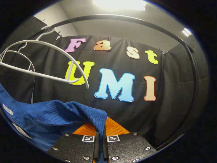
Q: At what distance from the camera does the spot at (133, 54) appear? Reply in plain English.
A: About 31.7 inches.
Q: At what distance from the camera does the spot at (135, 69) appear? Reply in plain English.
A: About 28.2 inches from the camera.
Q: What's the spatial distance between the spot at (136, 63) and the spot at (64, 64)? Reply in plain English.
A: 33.3 inches or so.
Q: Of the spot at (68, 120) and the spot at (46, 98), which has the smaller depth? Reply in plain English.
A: It's the spot at (68, 120).
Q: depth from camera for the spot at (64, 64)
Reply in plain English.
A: Looks like 28.3 inches.
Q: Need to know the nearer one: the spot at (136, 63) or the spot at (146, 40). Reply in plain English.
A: It looks like the spot at (136, 63) is nearer.
